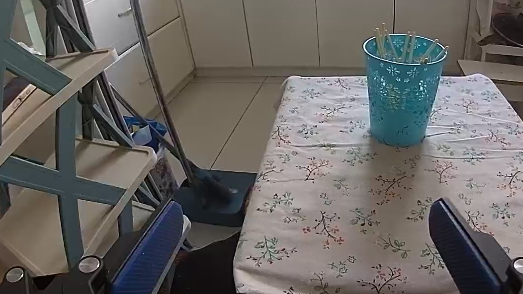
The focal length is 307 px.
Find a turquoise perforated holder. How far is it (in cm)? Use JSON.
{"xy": [401, 92], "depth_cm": 43.7}
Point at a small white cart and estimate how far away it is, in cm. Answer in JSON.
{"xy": [519, 51], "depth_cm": 105.5}
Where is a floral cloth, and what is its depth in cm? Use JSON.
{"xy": [406, 204], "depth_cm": 39.8}
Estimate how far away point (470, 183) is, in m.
0.410
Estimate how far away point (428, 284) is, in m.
0.289
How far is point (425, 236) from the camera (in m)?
0.348
